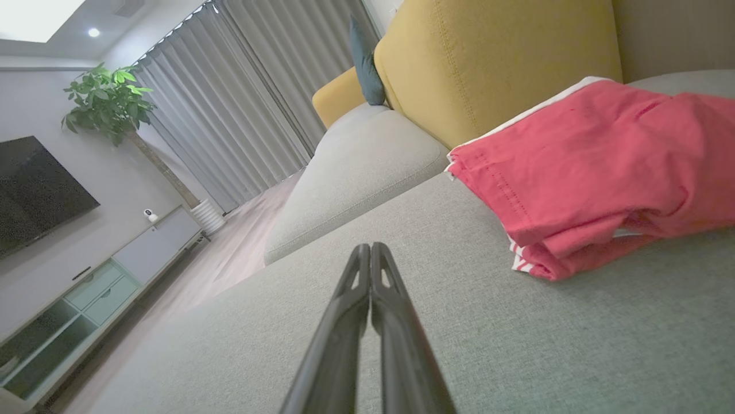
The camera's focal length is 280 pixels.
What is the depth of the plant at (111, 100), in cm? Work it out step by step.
Real size ≈ 80.2 cm
Endpoints: (70, 130), (137, 83)
Size in the image = √((137 - 70)² + (130 - 83)²) = 82 px
Depth = focal length × real size / size in the image = 280 × 80.2 / 82 = 273.9 cm
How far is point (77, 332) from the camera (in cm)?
169.0
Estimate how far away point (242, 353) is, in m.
0.318
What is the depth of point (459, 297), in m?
0.223
